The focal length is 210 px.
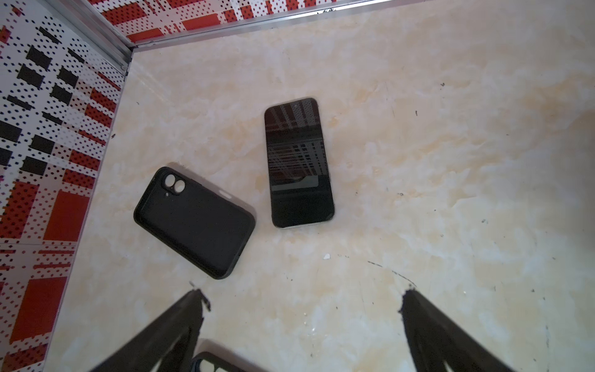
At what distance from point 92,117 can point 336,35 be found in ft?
1.400

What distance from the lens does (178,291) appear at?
0.234 metres

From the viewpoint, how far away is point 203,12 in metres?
0.362

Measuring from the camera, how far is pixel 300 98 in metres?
0.279

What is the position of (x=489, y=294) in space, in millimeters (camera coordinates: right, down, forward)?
(167, 92, 186)

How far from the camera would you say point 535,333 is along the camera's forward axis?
0.174 meters

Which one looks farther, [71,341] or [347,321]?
[71,341]

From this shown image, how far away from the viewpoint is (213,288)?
228 millimetres

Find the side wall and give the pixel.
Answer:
(48, 161)

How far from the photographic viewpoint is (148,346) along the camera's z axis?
64 mm

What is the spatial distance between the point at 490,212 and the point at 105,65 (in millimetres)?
621

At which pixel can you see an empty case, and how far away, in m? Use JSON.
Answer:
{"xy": [192, 222], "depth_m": 0.251}

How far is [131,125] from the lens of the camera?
1.038ft

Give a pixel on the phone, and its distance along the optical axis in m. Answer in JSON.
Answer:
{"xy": [299, 165], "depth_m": 0.242}

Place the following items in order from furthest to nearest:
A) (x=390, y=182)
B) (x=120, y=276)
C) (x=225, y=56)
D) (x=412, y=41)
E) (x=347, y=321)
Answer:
(x=225, y=56) > (x=412, y=41) > (x=120, y=276) > (x=390, y=182) > (x=347, y=321)

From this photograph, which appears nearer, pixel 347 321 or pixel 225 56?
pixel 347 321

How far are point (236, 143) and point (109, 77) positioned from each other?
1.071ft

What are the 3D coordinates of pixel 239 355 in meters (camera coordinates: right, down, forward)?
(-0.062, 0.158, 0.206)

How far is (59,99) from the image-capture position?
1.039 ft

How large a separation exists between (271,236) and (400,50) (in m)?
0.276
